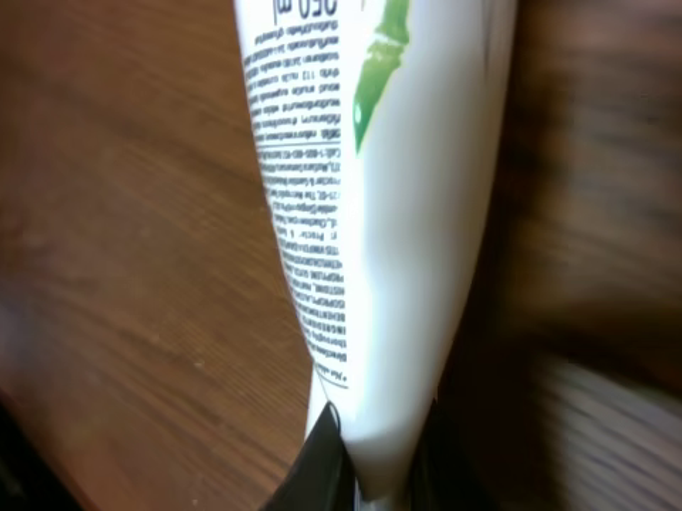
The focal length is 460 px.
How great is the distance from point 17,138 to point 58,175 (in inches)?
1.78

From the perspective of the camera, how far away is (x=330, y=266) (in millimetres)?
77

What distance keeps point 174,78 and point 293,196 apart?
0.11 meters

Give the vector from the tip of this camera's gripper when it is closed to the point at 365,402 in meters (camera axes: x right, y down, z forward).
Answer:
(-0.004, -0.010, -0.019)

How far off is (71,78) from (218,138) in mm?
99

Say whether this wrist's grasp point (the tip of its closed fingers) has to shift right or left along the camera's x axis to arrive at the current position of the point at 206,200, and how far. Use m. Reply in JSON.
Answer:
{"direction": "left", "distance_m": 0.056}

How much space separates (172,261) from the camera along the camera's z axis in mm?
192

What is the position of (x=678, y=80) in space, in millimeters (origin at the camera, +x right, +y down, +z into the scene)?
(59, -31, 75)

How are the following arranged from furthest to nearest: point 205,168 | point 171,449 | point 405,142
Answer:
point 171,449 > point 205,168 > point 405,142

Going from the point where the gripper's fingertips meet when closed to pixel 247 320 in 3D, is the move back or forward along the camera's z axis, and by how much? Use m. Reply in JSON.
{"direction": "forward", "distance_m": 0.075}

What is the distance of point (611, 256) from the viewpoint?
8.9cm

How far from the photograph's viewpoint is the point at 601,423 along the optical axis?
0.10 metres

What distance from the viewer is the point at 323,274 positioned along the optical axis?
7.8 centimetres

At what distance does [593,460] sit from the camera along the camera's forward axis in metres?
0.10

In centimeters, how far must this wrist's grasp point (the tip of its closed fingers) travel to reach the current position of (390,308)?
3.3

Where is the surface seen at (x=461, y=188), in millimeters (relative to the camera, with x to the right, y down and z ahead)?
(19, -11, 73)

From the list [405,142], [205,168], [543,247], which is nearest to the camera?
[405,142]

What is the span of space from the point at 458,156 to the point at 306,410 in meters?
0.12

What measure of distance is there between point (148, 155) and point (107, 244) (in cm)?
6.1

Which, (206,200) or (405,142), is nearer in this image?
(405,142)

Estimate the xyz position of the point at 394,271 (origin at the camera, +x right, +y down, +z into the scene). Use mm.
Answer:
(9, 3, 73)

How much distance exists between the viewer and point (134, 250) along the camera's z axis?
0.21m

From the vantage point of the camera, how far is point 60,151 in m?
0.23

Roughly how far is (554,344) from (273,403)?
10.8 cm

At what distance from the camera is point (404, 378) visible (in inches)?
2.94

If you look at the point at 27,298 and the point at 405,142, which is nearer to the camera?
the point at 405,142

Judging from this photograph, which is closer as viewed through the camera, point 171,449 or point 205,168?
point 205,168
